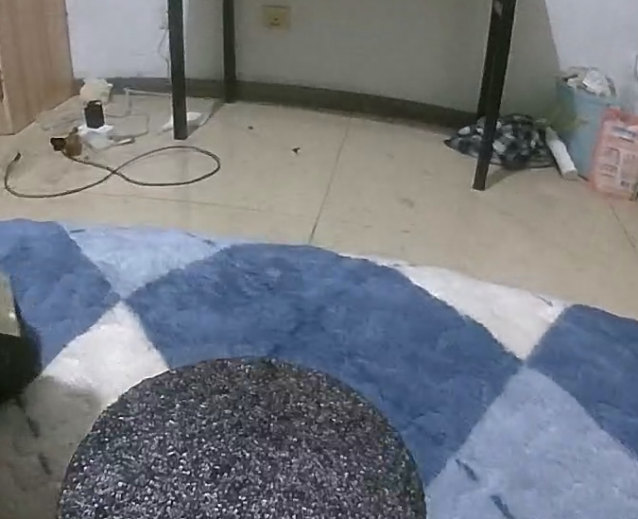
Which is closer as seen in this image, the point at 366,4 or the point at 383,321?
the point at 383,321

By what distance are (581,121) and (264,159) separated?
92.6cm

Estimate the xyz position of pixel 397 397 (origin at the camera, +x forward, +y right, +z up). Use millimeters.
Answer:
(180, 25, -43)

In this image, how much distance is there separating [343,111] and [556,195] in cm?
70.7

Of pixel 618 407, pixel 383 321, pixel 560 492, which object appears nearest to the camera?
pixel 560 492

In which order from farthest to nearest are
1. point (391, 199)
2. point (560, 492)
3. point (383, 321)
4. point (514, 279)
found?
point (391, 199)
point (514, 279)
point (383, 321)
point (560, 492)

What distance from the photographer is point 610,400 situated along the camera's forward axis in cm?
17.3

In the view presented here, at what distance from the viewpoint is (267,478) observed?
94 millimetres

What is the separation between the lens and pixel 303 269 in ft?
0.762

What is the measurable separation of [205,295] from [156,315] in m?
0.021

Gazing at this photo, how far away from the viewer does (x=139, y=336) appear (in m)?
0.200

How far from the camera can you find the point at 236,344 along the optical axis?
0.198 metres

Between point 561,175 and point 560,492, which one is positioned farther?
point 561,175

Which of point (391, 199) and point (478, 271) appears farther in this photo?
point (391, 199)

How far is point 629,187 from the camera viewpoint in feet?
5.124

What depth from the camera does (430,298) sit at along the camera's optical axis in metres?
0.219

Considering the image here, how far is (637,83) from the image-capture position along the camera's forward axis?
5.324 feet

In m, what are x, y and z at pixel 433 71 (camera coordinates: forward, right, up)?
(1.758, 0.367, 0.601)

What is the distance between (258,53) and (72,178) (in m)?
0.776

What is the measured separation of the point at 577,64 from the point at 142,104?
1.381 m

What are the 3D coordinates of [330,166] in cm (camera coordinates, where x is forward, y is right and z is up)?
(146.9, 3.2, 23.5)

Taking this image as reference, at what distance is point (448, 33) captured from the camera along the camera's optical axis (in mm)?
1687

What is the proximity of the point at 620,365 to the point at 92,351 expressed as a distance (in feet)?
0.620
